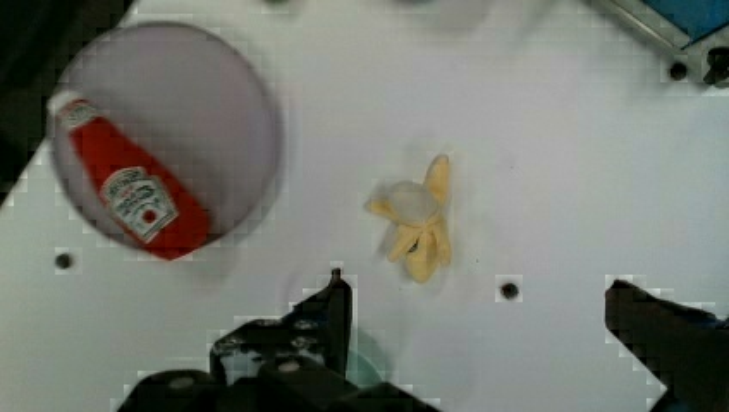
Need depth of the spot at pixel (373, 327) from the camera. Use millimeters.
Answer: 498
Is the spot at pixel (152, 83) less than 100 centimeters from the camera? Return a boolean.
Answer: true
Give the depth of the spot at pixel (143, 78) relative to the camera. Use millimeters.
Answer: 474
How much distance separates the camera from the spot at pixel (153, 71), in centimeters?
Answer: 47.4
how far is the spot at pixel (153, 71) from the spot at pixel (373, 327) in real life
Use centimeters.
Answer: 30.7
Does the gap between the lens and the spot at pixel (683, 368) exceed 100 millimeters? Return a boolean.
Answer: true
